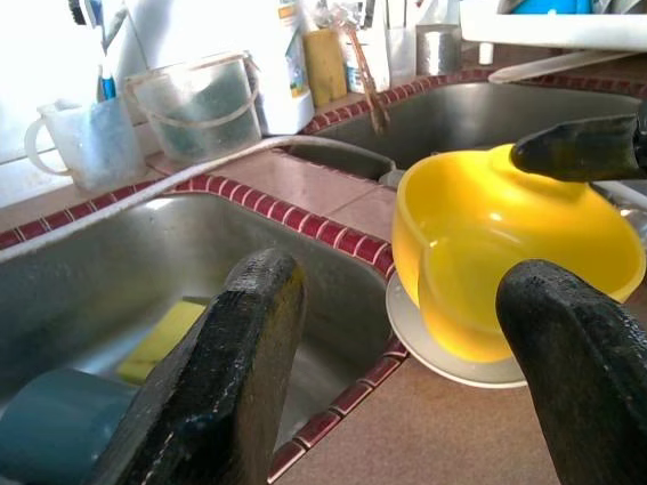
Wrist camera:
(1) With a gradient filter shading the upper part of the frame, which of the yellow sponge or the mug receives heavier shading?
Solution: The mug.
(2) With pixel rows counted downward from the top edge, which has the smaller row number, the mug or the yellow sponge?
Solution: The mug.
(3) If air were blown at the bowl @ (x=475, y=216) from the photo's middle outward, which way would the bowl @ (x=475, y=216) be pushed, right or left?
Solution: Right.
